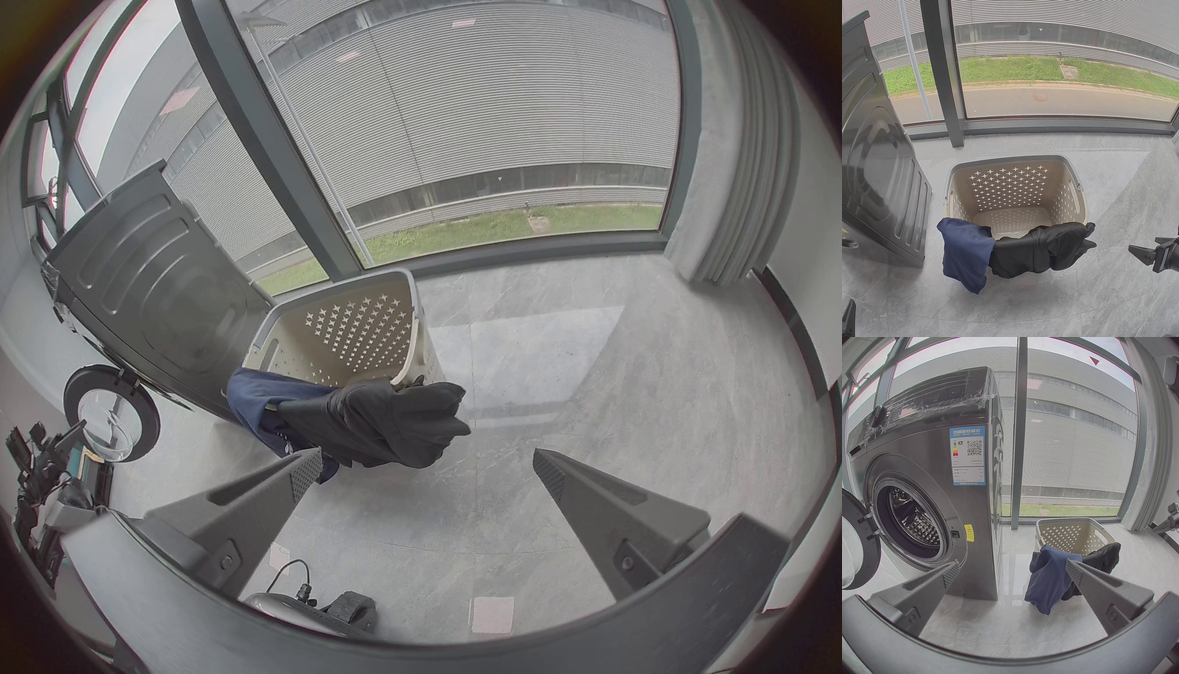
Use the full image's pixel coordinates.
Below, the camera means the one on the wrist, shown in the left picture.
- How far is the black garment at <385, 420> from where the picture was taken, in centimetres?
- About 28 cm from the camera.
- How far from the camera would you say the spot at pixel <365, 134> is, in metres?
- That's 0.58 m.
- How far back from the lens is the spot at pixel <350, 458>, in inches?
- Roughly 18 in from the viewpoint.
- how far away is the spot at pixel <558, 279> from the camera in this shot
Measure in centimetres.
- The camera is 76 cm from the spot at pixel <558, 279>.
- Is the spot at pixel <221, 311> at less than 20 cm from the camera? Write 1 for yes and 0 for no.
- 0
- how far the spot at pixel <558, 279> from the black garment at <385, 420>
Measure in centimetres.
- Approximately 80 cm.
